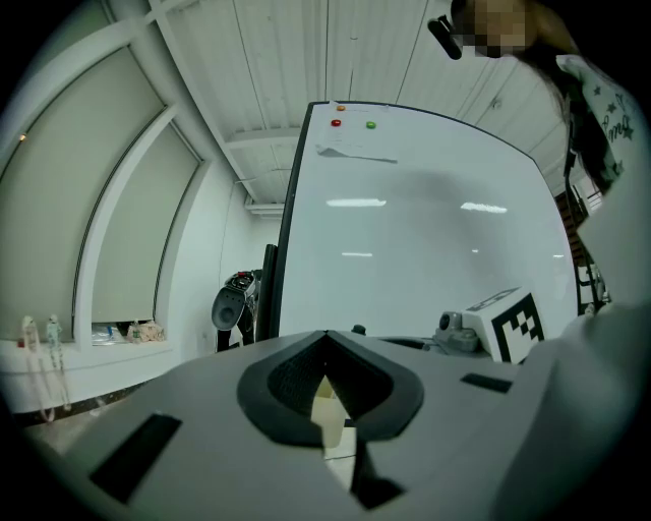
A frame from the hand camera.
Query: Pixel column 202, row 307 is how far from the camera? Tell me briefly.
Result: Around 5.3 ft.
Query: What's the distance to pixel column 264, row 182 from the camera position? Tell me briefly.
Result: 7.7 ft from the camera.
Query: Looking at this photo, what's the depth of pixel column 362, row 136? Tell me briefly.
Result: It's roughly 1.2 ft from the lens.
Query: which is deeper pixel column 217, row 279 or pixel column 439, row 276
Tell me briefly.
Result: Pixel column 217, row 279.
